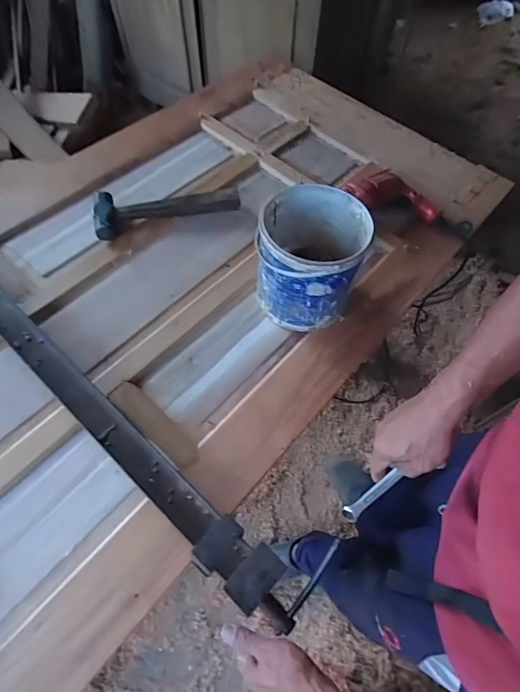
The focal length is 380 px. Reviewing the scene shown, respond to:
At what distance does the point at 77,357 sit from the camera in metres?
0.645

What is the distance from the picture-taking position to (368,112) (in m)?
1.052

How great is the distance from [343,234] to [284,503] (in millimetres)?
883

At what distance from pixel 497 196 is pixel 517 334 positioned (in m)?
0.730

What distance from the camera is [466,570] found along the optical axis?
449 mm

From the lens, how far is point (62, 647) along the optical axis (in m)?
0.472

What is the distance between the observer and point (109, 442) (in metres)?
0.569

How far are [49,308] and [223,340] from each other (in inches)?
13.15

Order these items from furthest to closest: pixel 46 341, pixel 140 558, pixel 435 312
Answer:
pixel 435 312, pixel 46 341, pixel 140 558

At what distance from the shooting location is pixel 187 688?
1.016 metres

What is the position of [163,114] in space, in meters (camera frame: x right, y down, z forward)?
(-0.254, -0.613, 1.008)

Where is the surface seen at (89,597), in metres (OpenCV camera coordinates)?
(-0.222, 0.327, 0.497)

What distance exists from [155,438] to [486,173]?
99.3cm

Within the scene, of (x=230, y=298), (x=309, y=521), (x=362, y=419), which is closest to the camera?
(x=230, y=298)

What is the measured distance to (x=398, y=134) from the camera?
39.89 inches

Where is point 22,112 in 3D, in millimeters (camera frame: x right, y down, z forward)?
(-992, -981, 1600)

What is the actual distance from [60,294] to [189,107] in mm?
692

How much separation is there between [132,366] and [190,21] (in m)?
1.715

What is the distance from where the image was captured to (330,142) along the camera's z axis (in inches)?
40.13

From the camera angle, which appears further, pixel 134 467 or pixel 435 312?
pixel 435 312

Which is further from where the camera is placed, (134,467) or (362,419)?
(362,419)

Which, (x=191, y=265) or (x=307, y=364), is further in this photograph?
(x=191, y=265)

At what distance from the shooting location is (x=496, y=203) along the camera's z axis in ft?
2.961
